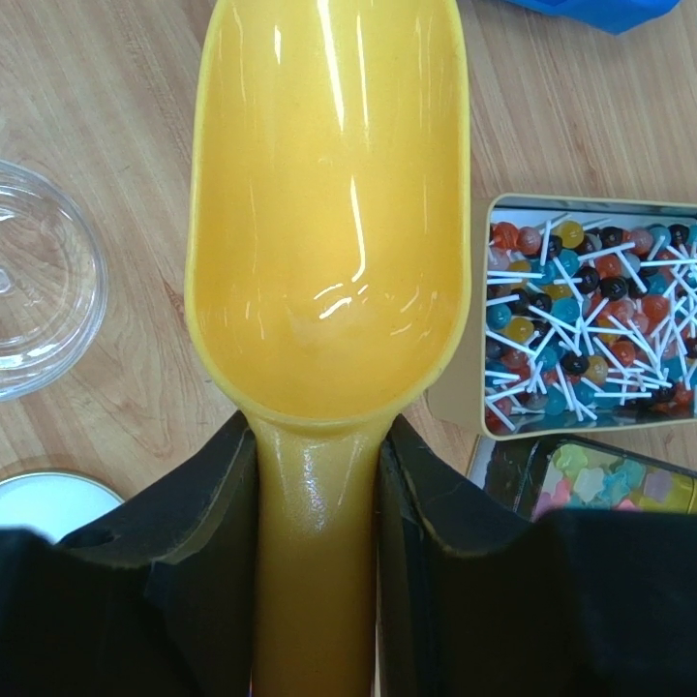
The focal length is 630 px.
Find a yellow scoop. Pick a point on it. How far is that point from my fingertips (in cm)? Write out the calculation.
Where the fingertips would meet: pixel (312, 418), depth ≈ 14.9 cm
Yellow scoop: pixel (329, 206), depth ≈ 13.2 cm
Forward = object depth − fingertip depth = 13.2 − 14.9 = -1.7 cm
Right of the fingertips ≈ 0.4 cm
Down from the fingertips ≈ -4.7 cm
Distance = √(forward² + right² + down²) = √((-1.7)² + 0.4² + (-4.7)²) = 5.0 cm
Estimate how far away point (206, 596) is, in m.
0.07
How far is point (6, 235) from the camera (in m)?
0.26
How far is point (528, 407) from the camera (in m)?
0.33
